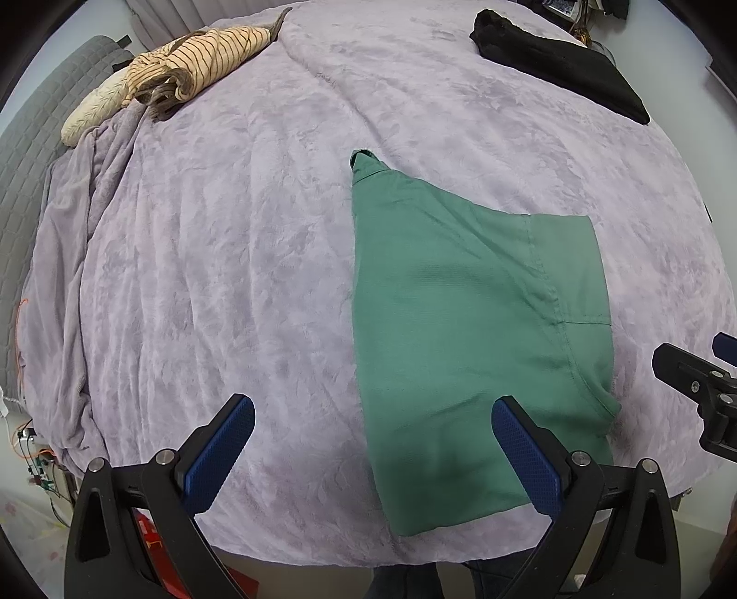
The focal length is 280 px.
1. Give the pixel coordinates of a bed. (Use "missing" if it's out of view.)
(230, 254)
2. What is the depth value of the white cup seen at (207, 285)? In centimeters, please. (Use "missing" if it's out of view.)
missing
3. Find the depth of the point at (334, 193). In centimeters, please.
30.8 cm
